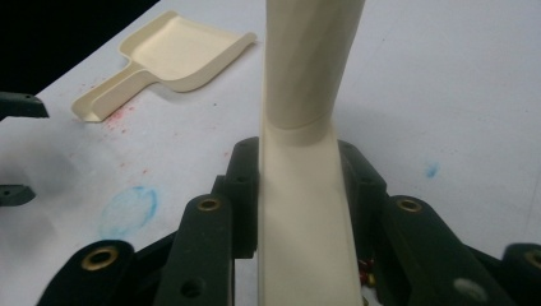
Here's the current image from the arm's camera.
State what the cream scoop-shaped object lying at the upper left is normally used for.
Collecting swept-up dirt
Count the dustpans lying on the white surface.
One dustpan
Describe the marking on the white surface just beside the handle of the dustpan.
There are scattered red specks and smudges beside the handle.
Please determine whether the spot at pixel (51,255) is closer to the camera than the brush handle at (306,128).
no
